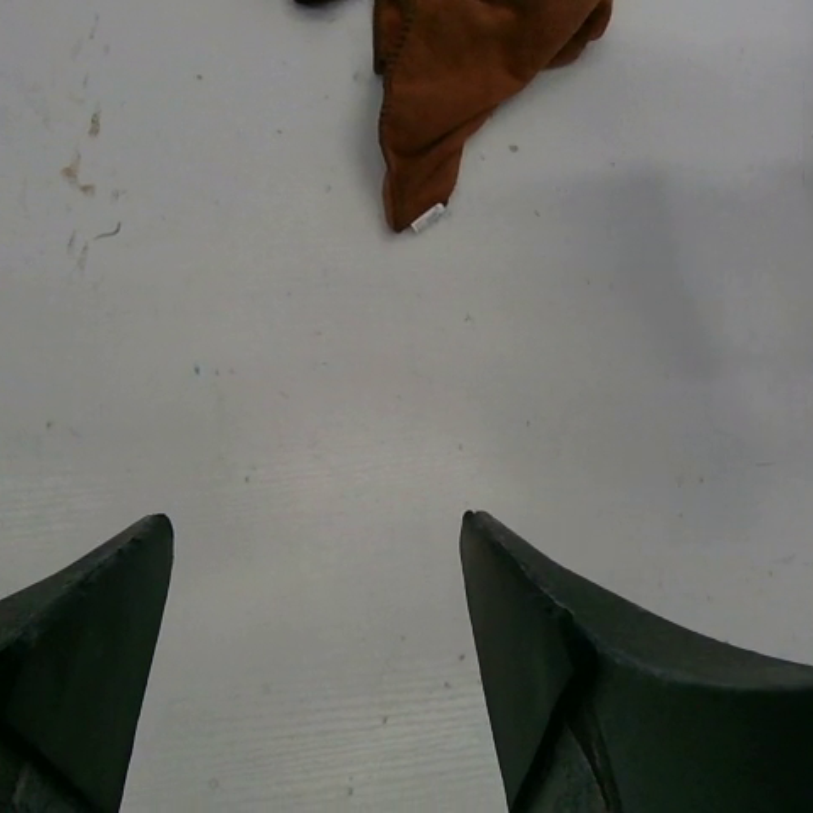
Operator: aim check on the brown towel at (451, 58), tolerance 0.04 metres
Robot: nope
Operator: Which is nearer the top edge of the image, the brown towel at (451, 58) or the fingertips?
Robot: the brown towel at (451, 58)
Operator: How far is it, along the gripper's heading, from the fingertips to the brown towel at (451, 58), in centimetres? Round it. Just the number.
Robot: 34
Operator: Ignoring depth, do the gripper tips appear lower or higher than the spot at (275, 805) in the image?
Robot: higher
